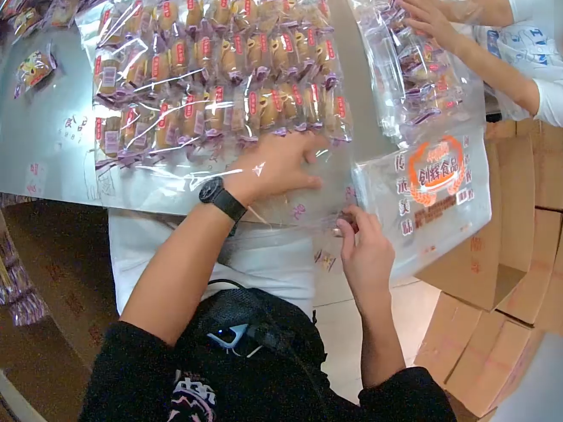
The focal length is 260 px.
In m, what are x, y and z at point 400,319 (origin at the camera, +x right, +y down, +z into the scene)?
(0.774, 0.721, 1.504)

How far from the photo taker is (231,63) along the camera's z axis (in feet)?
0.943

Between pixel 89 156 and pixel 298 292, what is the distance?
41.4 cm

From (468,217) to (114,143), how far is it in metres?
0.678

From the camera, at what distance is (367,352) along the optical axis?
1.217 ft

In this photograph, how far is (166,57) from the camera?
0.851 feet

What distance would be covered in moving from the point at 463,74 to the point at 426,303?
1.393 meters

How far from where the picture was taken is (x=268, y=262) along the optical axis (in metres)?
0.482

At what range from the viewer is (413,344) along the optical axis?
147.4 cm

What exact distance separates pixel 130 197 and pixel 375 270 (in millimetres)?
361

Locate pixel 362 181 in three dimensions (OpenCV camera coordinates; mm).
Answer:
(127, -45, 398)

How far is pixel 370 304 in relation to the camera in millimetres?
346

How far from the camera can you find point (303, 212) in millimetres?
391

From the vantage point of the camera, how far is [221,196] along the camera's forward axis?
0.279 metres

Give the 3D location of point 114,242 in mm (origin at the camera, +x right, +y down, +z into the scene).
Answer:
(-333, 65, 446)

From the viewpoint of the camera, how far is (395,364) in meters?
0.347

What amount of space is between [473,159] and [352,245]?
1.273ft
